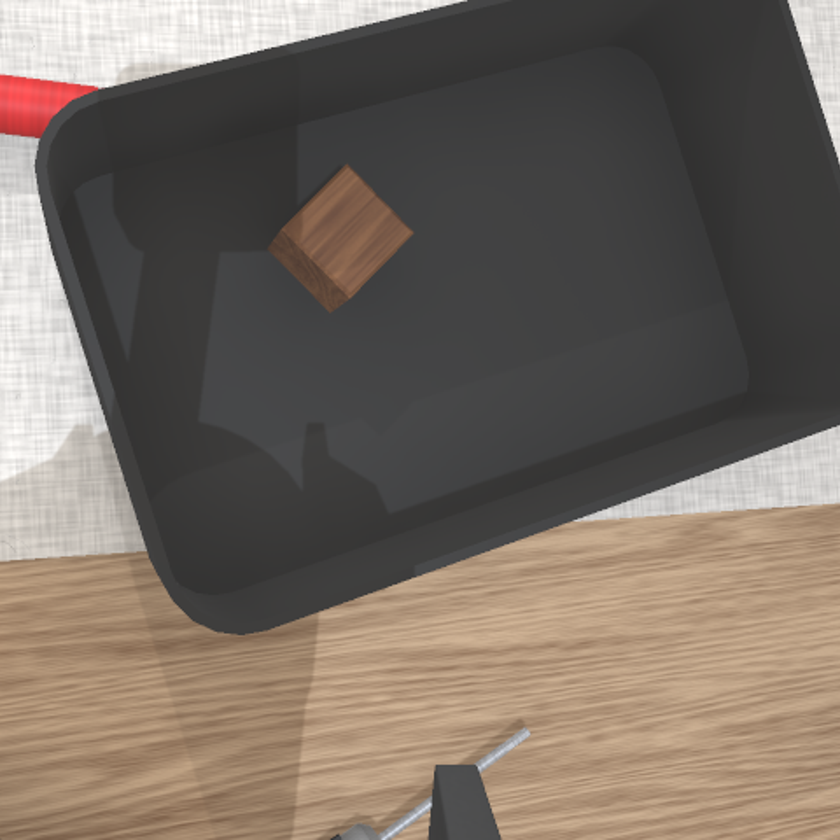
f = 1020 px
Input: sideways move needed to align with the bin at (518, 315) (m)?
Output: 0.090 metres right.
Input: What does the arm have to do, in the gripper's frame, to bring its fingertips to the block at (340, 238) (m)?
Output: 0.026 metres right, 0.003 metres up, 0.229 metres forward.
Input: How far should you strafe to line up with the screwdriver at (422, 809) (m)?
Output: 0.054 metres right.
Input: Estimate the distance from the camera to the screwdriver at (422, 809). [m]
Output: 0.333 metres.
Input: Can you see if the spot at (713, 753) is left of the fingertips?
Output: No.
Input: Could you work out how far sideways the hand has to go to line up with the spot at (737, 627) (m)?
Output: 0.172 metres right.
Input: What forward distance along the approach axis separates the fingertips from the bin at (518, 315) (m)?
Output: 0.259 metres.
